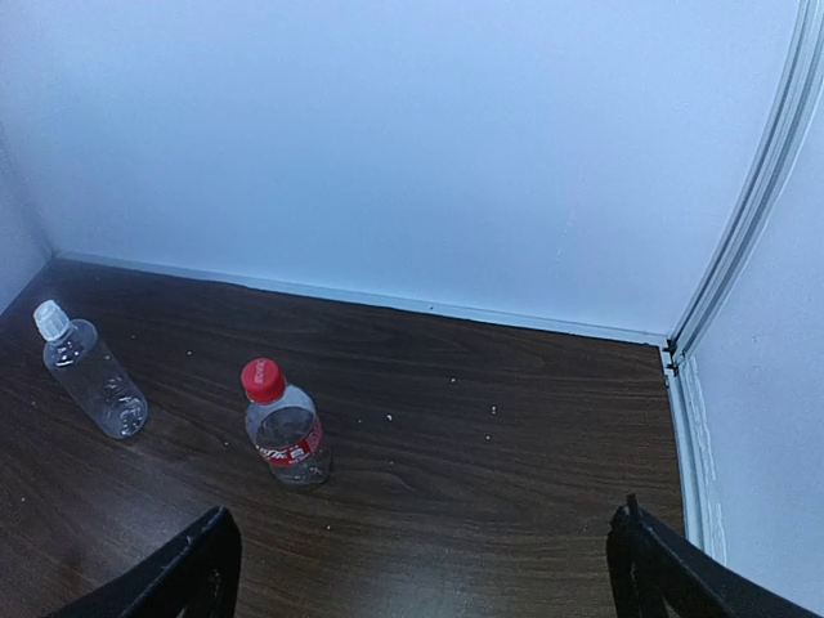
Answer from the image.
Question: Should the robot move its gripper left or right to get away from the red cap seen at (262, 376)?
Answer: right

Question: The white cap seen at (49, 318) is the destination. Which way should the red cap seen at (262, 376) be pushed: left or right?
Answer: left

Question: With the red cap seen at (262, 376) as the goal, is the required motion of the bottle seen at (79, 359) to the left or to the right in the image?
Answer: right

Question: Would a 8 centimetres advance along the gripper axis leave the fingertips short of the level of the red cap seen at (262, 376)?
Answer: yes

